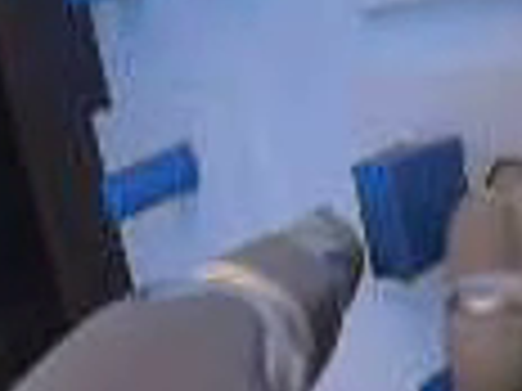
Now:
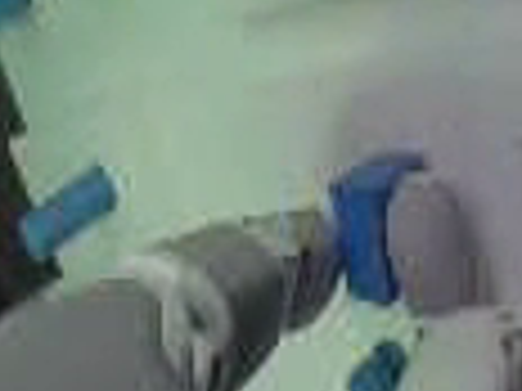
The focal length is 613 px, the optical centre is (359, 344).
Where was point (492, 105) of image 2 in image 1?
out of view
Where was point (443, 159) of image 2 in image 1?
out of view
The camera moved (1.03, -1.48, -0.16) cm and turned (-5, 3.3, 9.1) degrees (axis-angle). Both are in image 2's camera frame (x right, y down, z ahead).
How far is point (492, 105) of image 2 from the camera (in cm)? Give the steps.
Match in image 1: out of view, so can't triangulate
Depth: about 10.9 cm
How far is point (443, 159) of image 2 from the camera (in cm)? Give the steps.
Match in image 1: out of view, so can't triangulate
Depth: about 12.2 cm
